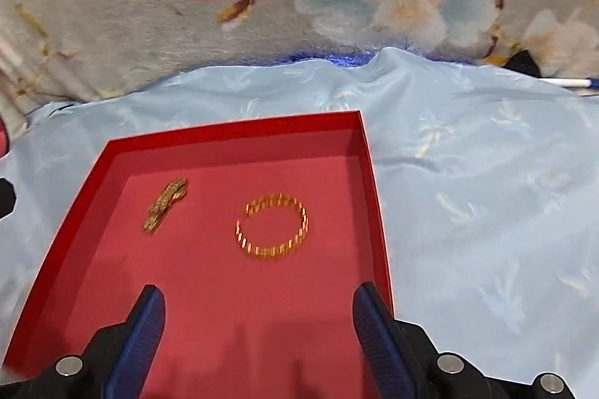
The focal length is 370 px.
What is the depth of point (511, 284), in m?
0.214
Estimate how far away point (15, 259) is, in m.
0.323
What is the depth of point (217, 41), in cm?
42.2
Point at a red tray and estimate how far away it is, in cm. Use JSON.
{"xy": [59, 253], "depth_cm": 26.3}
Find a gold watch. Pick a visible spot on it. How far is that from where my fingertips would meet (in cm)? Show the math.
Where the fingertips would meet: at (262, 302), depth ≈ 12.9 cm
Gold watch: at (165, 203), depth ≈ 32.5 cm
Forward = object depth − fingertip depth = 32.5 − 12.9 = 19.6 cm
Right of the fingertips ≈ -8.4 cm
Down from the fingertips ≈ -3.3 cm
Straight-line distance = √(forward² + right² + down²) = √(19.6² + (-8.4)² + (-3.3)²) = 21.6 cm
